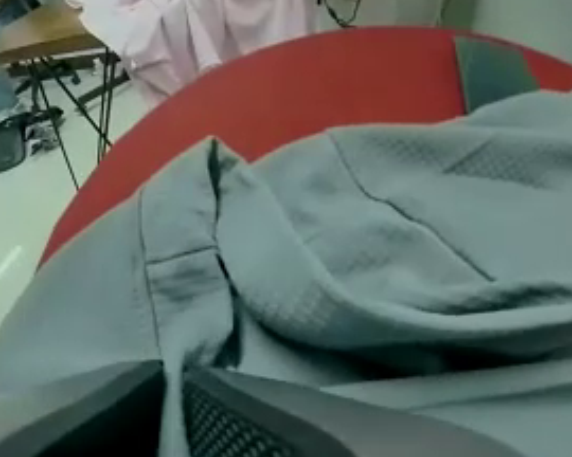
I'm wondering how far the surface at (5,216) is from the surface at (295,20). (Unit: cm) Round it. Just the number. 146
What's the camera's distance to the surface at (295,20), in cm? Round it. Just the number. 49
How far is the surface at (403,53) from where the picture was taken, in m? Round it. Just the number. 0.30
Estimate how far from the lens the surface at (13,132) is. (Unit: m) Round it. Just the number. 1.32
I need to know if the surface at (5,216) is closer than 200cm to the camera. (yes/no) Yes.
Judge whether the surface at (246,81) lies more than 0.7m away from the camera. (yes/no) No.
